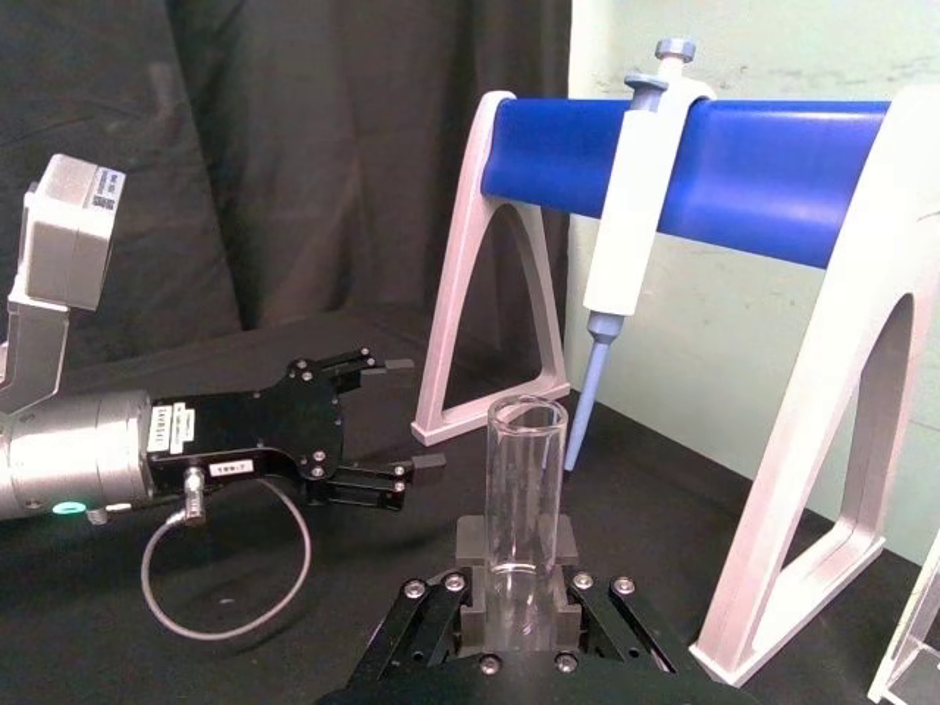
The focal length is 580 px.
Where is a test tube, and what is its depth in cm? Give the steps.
Location: (514, 458)
Edge pixels: (486, 522), (557, 524)
Size in the image = √((557 − 486)² + (524 − 522)²) = 71 px
Physical size ≈ 1.7 cm
Distance = focal length × physical size ÷ size in the image = 580 × 1.7 ÷ 71 = 13.9 cm
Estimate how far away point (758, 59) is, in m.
0.629
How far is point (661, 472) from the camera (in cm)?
45.6
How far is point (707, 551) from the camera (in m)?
0.382
